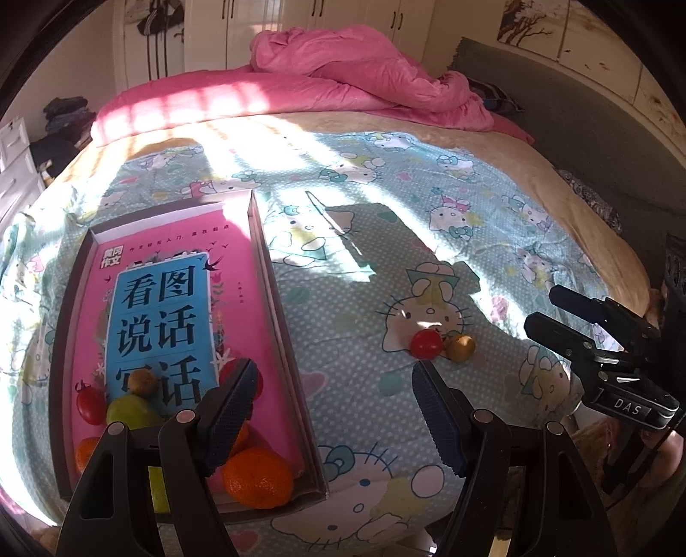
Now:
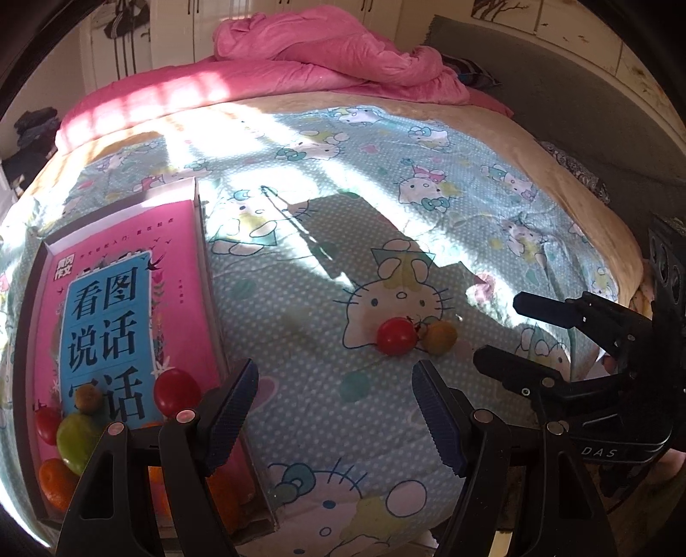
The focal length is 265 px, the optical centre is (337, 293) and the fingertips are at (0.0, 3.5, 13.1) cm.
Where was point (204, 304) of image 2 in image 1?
[265, 306]
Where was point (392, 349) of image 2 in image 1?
[422, 355]
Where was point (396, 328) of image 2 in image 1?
[427, 338]
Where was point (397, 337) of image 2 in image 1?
[428, 345]
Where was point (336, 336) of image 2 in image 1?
[377, 341]
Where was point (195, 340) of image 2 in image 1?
[256, 336]
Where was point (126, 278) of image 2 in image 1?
[183, 275]
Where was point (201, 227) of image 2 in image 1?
[260, 237]
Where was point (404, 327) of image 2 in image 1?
[433, 337]
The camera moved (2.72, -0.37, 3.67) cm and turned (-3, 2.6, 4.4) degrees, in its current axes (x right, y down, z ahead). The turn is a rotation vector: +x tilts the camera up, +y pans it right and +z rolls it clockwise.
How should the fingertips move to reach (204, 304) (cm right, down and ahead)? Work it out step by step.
Match in image 1: (265, 306)
Lens distortion: too large to triangulate
Depth by eye ≈ 17.9 cm
Right of the camera ≈ -9.9 cm
Down from the camera ≈ 0.8 cm
From the fingertips = (right, down, depth) − fingertips = (-9.9, 0.8, 17.9) − (0.0, 3.5, 13.1) = (-9.9, -2.7, 4.8) cm
Would closing now pinch that exact spot? no
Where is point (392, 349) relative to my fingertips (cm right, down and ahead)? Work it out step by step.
Match in image 1: (422, 355)
Lens distortion: too large to triangulate
Depth by eye ≈ 17.8 cm
Right of the camera ≈ 3.8 cm
Down from the camera ≈ 3.9 cm
From the fingertips = (right, down, depth) − fingertips = (3.8, 3.9, 17.8) − (0.0, 3.5, 13.1) = (3.8, 0.4, 4.7) cm
Would closing now pinch that exact spot? no
